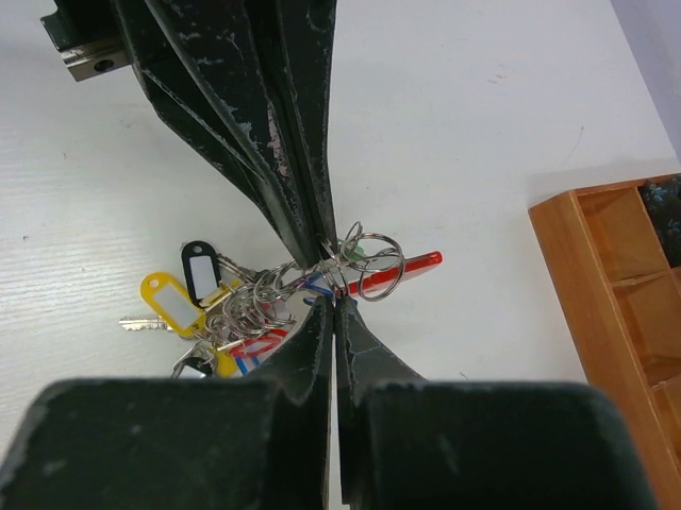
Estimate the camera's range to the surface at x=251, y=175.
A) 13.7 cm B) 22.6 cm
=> A
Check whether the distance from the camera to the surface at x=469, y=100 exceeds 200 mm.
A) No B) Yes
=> B
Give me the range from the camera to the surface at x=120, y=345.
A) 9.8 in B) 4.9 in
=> A
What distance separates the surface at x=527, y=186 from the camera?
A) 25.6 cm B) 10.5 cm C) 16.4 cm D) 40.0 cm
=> D
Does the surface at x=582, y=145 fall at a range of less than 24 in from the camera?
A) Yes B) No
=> A
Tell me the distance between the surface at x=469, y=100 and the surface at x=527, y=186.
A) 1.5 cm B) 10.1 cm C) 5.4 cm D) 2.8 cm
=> B
